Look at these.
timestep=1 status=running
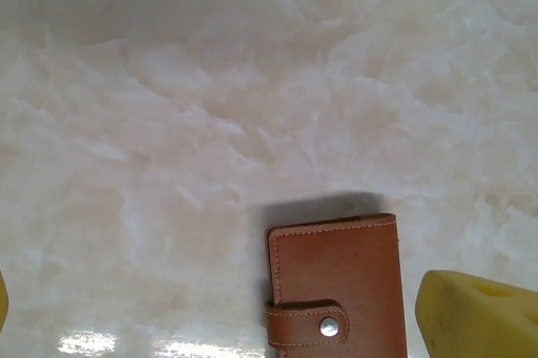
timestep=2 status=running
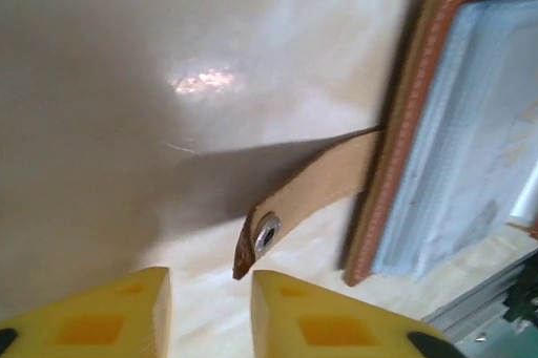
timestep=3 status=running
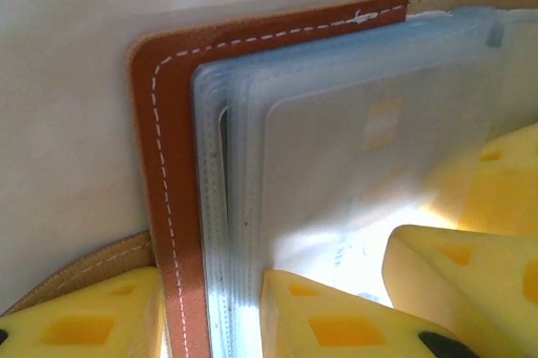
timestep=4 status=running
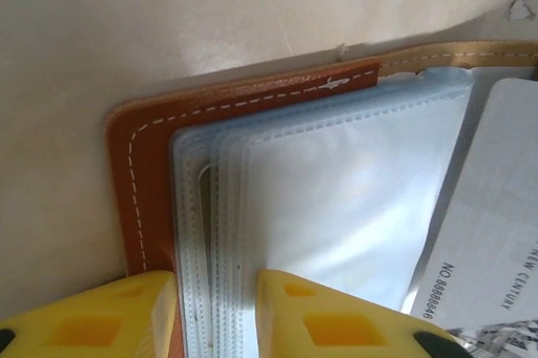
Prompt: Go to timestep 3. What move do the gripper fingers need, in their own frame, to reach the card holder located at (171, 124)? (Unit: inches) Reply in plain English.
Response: 0.3 in to the left, 1.7 in up and 0.2 in back in the gripper frame.

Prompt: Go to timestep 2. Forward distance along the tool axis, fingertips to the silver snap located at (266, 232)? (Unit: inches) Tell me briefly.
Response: It's 0.5 in.

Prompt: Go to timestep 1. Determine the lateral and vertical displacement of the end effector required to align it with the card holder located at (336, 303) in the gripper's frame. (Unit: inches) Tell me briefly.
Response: You'd go 2.6 in to the right and 4.1 in down.

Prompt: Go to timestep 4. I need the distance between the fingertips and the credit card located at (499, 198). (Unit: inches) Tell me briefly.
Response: 3.0 in, roughly.

